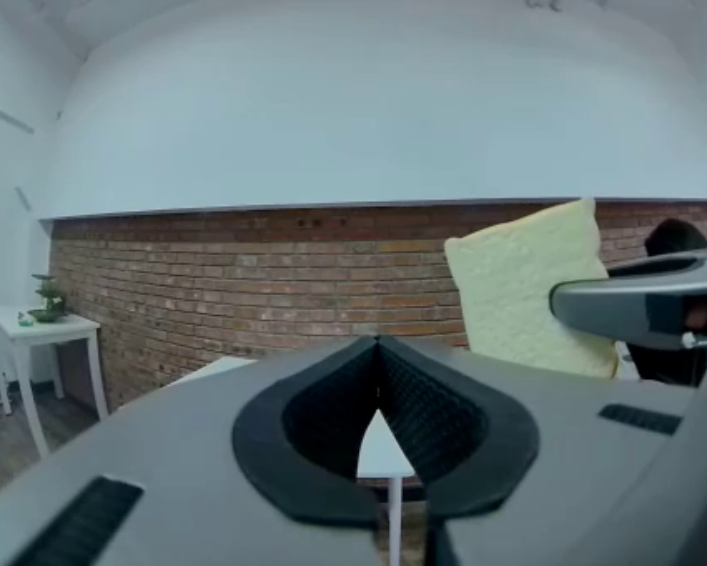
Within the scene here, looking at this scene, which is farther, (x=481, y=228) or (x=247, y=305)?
(x=247, y=305)

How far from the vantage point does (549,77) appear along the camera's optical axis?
0.762 m

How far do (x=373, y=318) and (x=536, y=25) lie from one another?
6.185 ft

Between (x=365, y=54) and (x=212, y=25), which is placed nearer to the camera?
(x=365, y=54)

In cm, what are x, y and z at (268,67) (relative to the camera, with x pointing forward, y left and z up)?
(92.1, 45.3, 102.3)

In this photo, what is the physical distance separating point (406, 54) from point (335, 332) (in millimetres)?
1322

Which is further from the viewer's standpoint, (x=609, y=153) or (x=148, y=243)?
(x=148, y=243)

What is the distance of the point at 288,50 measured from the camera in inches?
35.57

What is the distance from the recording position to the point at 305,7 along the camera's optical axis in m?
0.875

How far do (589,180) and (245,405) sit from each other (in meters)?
1.399

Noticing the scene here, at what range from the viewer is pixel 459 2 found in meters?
0.770

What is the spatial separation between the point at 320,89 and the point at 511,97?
2.941 feet

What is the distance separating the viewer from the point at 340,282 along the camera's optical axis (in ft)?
3.549

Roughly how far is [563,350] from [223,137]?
1.315m

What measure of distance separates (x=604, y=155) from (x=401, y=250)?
114.2cm

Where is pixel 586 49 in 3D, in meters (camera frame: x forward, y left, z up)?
(0.698, -1.406, 1.323)

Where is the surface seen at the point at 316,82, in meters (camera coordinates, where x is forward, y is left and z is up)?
(0.898, 0.189, 0.886)

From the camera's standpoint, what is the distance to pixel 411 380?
0.301ft

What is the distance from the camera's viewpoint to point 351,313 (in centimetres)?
108.1

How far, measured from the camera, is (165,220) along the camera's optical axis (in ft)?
3.874

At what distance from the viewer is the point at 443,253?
101.9 centimetres
